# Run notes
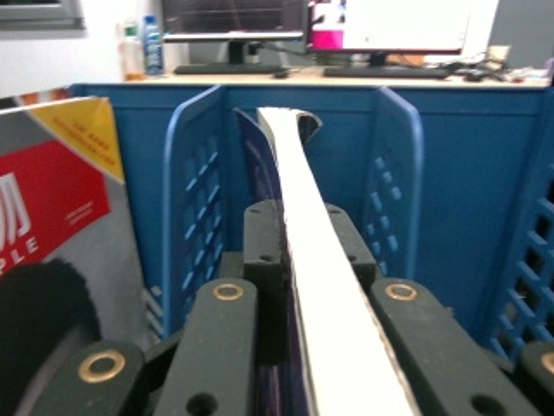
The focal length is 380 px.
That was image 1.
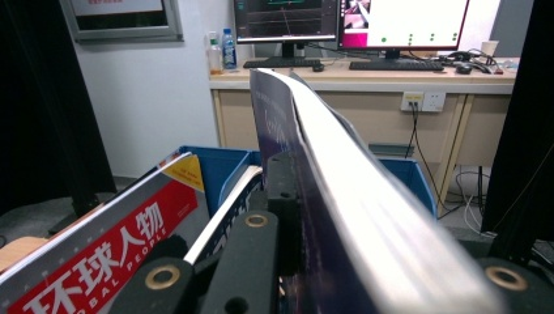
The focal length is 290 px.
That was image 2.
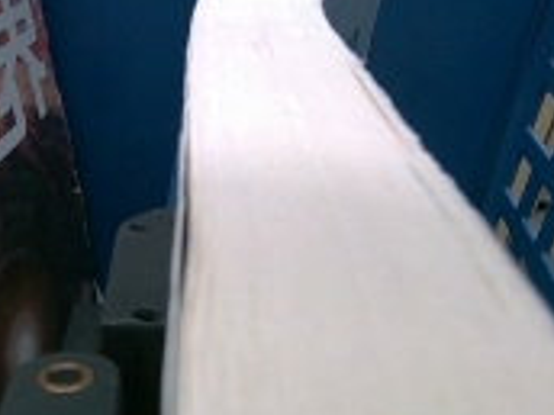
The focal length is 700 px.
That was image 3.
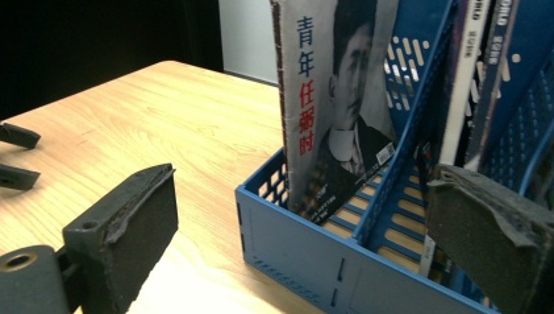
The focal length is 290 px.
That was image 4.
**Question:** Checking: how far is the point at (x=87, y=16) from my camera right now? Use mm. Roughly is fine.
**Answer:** In camera coordinates, the point at (x=87, y=16) has a depth of 1293 mm.

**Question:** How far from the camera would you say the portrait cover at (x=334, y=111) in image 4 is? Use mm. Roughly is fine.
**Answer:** The portrait cover at (x=334, y=111) in image 4 appears at a camera distance of 249 mm.

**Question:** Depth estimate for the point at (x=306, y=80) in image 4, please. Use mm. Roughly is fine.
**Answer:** Judging by eye, the point at (x=306, y=80) in image 4 is 191 mm from the camera.

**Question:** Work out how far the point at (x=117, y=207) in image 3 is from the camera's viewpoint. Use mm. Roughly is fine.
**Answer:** The point at (x=117, y=207) in image 3 is at a depth of 234 mm.

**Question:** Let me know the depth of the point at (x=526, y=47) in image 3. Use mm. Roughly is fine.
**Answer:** The distance between the lens and the point at (x=526, y=47) in image 3 is 206 mm.

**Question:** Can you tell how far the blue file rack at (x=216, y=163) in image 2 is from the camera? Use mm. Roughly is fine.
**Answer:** The camera's distance to the blue file rack at (x=216, y=163) in image 2 comes out to 321 mm.

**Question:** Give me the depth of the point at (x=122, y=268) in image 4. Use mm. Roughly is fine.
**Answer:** The point at (x=122, y=268) in image 4 appears at a camera distance of 64 mm.

